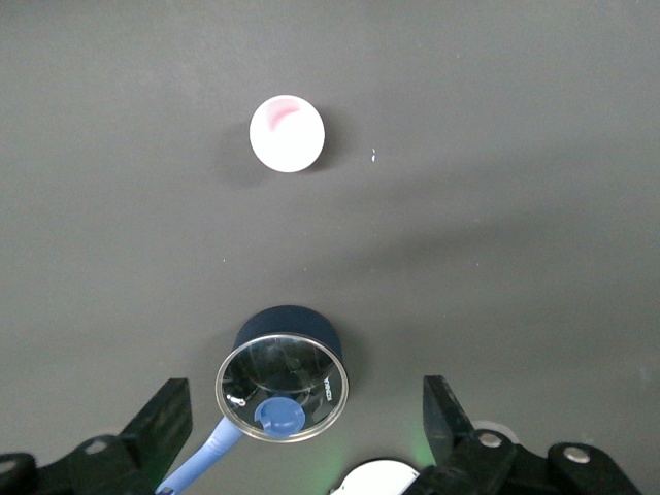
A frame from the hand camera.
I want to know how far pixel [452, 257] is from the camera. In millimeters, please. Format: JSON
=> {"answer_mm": 551}
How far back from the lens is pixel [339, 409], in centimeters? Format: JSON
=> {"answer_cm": 52.3}
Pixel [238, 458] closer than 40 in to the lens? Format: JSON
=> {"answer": true}
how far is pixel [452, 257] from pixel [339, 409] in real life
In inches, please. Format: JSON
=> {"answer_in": 10.0}
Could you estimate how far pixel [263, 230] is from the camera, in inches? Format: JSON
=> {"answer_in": 20.7}
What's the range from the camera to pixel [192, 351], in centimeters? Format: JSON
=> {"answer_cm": 58.6}
